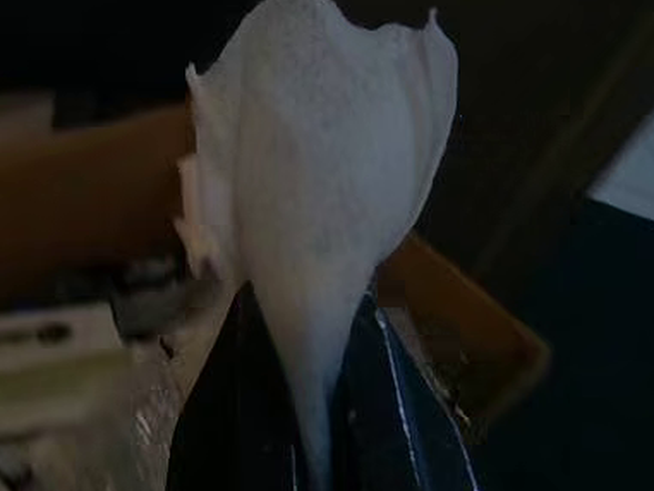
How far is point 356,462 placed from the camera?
2.78 inches

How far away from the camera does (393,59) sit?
9.3 cm

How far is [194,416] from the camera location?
7.6 centimetres

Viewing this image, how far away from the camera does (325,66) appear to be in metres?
0.087

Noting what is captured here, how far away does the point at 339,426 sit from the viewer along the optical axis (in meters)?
0.074

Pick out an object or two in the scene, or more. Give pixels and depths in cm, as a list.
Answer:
- white tissue (330,153): 8.2 cm

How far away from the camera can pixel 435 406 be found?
75 mm

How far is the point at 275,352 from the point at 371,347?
1.0 cm

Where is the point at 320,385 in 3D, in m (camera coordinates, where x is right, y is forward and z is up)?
(-0.001, 0.076, -0.015)

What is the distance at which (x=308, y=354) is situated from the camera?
7.6 centimetres

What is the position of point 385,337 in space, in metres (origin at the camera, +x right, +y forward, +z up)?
(0.006, 0.078, -0.010)

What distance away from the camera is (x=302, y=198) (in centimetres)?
8.0

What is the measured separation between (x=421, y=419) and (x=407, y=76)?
4.3 centimetres

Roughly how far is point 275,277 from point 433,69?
0.127ft

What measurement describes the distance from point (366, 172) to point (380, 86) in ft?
0.042
